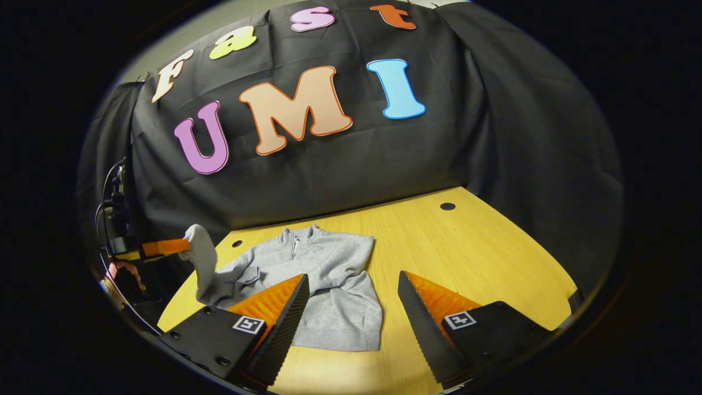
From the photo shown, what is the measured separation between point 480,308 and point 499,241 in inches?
15.08

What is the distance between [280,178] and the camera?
0.66 m

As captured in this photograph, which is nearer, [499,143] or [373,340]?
[373,340]

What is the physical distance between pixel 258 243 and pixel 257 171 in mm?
310

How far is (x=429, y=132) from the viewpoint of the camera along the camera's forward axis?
0.64 m

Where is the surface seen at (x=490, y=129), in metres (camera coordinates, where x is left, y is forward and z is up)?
(-0.671, 0.648, 0.376)

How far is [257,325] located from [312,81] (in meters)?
0.74

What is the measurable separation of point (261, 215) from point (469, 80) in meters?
1.20

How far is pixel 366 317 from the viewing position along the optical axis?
9.88 inches

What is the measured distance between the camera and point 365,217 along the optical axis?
0.62 metres

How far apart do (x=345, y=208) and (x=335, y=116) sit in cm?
39.0

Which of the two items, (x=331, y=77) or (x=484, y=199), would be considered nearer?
(x=331, y=77)

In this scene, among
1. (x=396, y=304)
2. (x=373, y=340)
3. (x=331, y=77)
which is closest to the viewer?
(x=373, y=340)

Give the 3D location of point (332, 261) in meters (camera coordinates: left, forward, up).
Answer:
(0.038, 0.368, -0.152)

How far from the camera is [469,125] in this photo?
63.6 centimetres

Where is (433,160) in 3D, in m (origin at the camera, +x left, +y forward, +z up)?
(-0.323, 0.663, 0.166)

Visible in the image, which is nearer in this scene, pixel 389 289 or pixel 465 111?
pixel 389 289

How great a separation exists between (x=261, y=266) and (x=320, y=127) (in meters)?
0.55

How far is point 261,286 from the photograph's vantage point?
1.172ft

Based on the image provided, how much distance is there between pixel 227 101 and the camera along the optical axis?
51.2 cm

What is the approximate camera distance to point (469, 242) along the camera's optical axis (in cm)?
36.1

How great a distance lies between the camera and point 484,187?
2.400 feet

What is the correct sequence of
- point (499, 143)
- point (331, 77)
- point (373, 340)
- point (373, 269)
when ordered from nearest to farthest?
point (373, 340)
point (373, 269)
point (331, 77)
point (499, 143)
